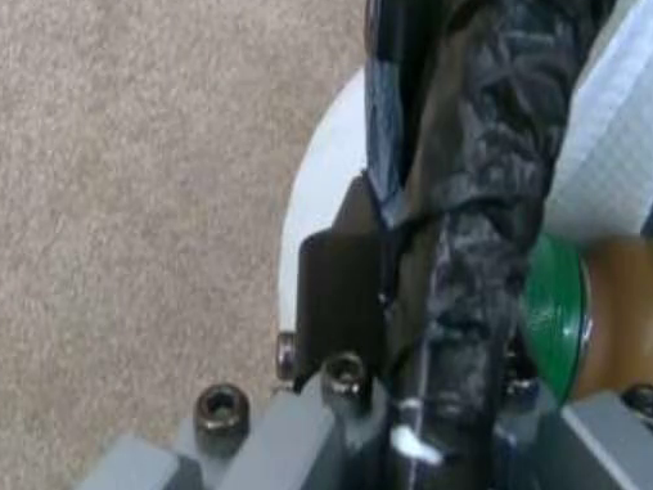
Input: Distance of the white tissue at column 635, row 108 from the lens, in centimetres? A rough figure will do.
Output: 13 cm.
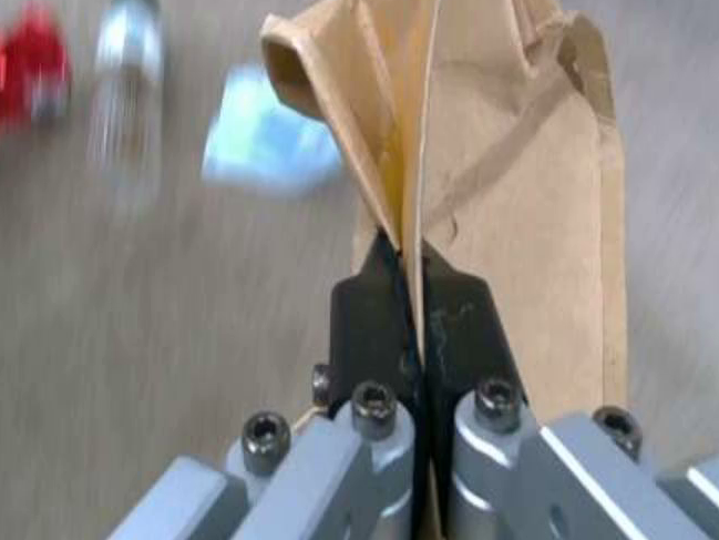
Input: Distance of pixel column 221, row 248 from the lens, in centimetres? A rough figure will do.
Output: 45 cm.
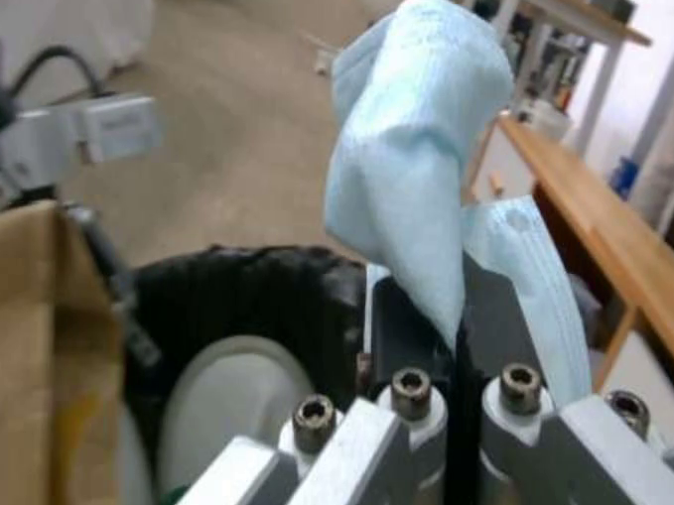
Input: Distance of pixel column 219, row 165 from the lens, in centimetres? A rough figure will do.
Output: 153 cm.
